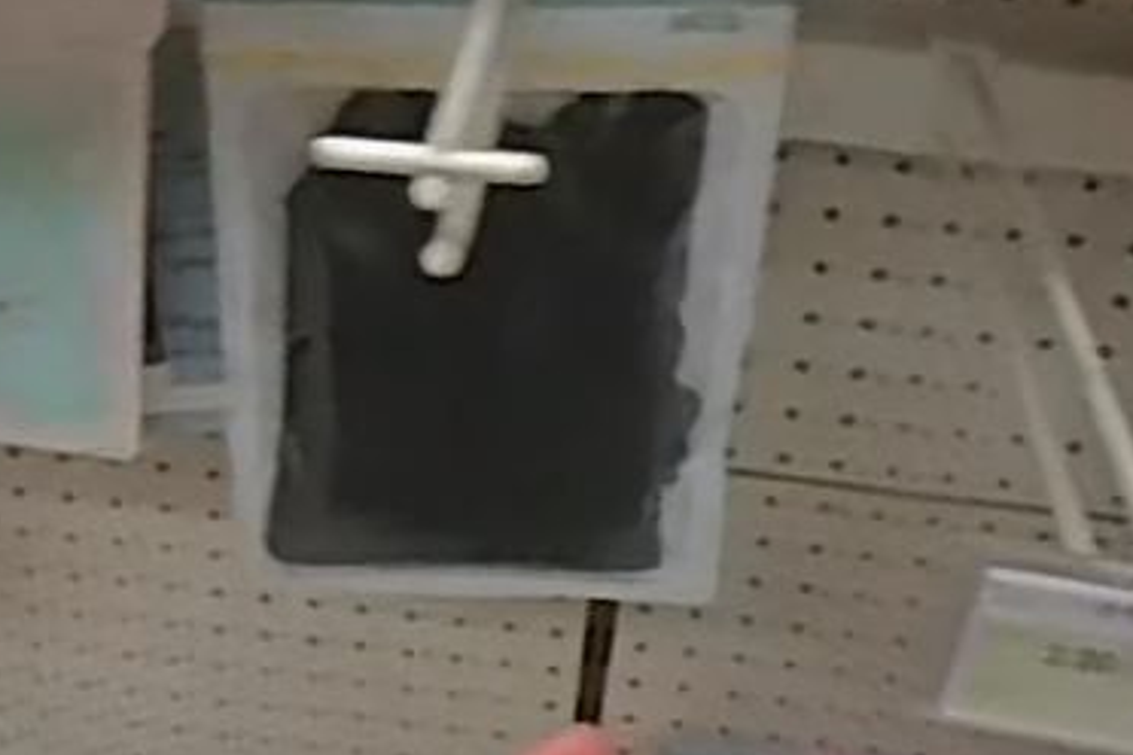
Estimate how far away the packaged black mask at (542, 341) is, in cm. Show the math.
Edges: (557, 10), (554, 598)
Real span ≈ 19.8 cm
Apparent span = √((557 - 554)² + (598 - 10)²) = 588 px
Focal length ≈ 1850 px
Distance = focal length · real span / apparent span = 1850 · 19.8 / 588 = 62.3 cm
